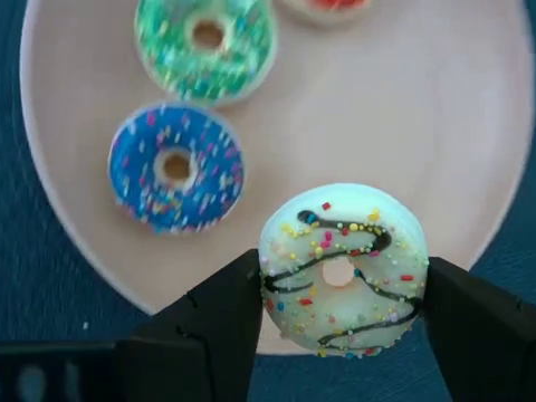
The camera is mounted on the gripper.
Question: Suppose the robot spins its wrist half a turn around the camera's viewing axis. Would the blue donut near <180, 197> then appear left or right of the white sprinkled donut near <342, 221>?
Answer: Right

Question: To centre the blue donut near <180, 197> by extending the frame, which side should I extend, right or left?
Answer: Left

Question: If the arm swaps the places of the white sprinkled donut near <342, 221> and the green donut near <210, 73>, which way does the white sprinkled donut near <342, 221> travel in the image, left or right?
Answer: Left

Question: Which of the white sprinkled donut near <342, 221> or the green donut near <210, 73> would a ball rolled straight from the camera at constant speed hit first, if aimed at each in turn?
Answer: The white sprinkled donut

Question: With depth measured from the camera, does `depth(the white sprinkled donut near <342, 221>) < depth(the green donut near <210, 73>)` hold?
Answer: Yes

